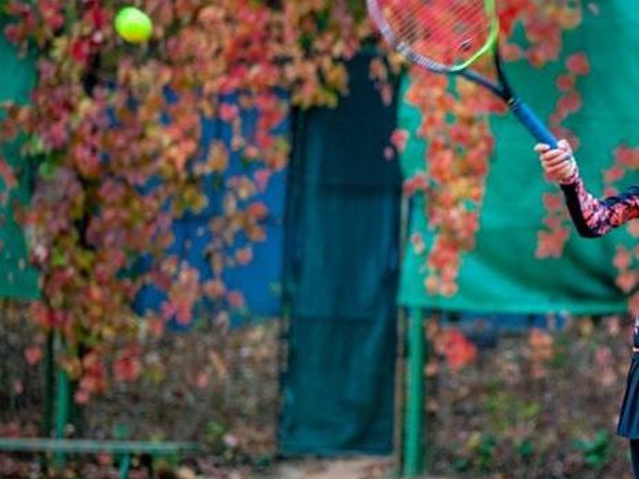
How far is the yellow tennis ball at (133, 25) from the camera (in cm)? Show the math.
Edges: (113, 24), (153, 24)
Real span ≈ 16.1 cm
Span in the image = 153 − 113 = 40 px
Focal length ≈ 3520 px
Depth = focal length × real span / span in the image = 3520 × 16.1 / 40 = 1416.8 cm
